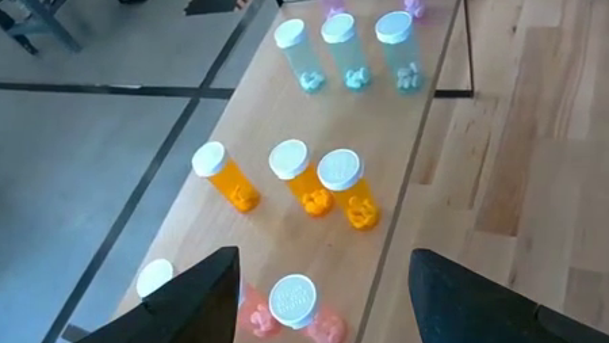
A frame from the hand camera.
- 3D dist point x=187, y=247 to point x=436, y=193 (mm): 266
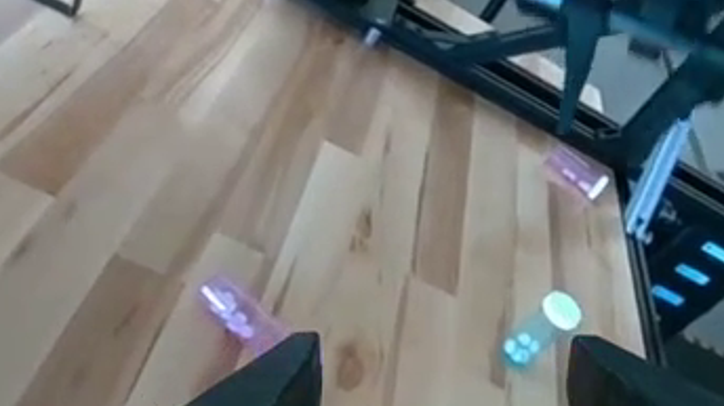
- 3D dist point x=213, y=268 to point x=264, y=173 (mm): 103
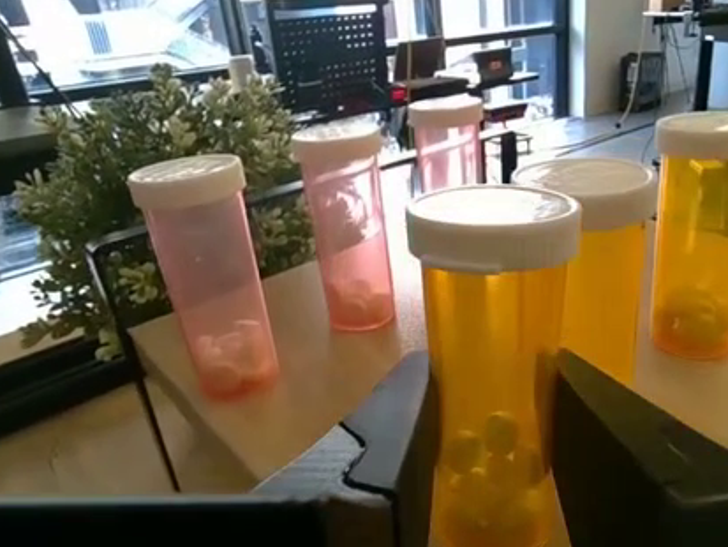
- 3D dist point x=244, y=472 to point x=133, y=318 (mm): 159
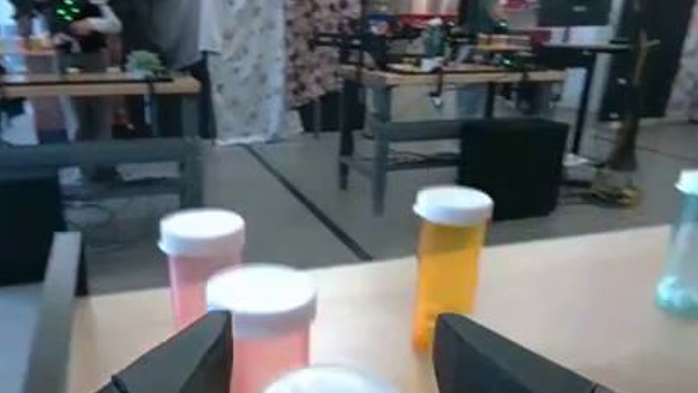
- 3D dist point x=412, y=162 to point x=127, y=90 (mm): 1622
